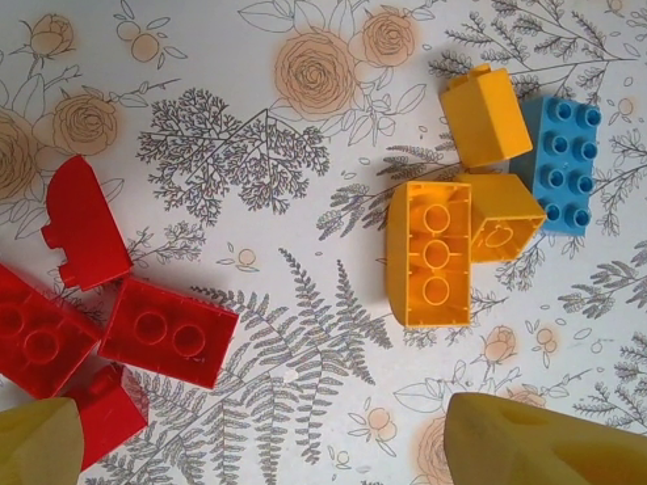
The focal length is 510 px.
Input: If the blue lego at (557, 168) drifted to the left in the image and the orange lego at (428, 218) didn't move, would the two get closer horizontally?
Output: Yes.
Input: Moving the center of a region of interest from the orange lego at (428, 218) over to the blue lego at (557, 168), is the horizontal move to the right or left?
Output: Right.
